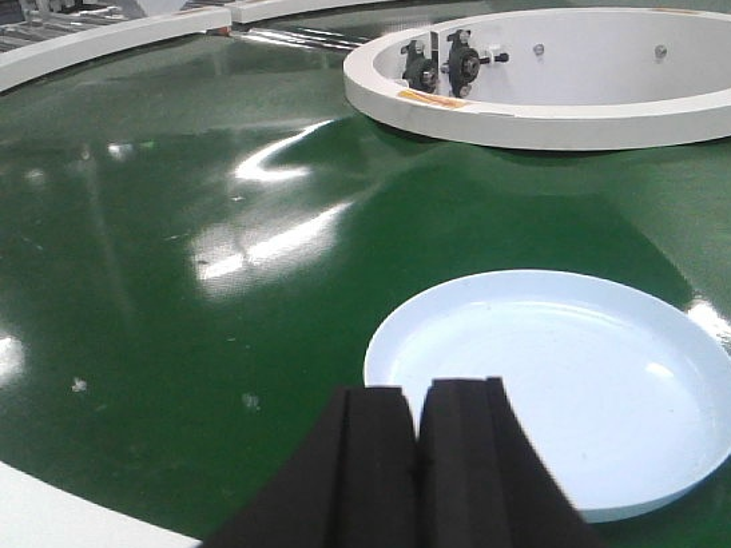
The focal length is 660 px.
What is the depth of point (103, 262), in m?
0.495
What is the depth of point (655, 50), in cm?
110.3
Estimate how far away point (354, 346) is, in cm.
38.8
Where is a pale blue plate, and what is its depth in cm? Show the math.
Location: (561, 389)
Edge pixels: (420, 293), (720, 466)
Size in the image = √((720 - 420)² + (466 - 293)²) = 346 px
Physical size ≈ 18.1 cm
Depth = focal length × physical size / size in the image = 660 × 18.1 / 346 = 34.5 cm
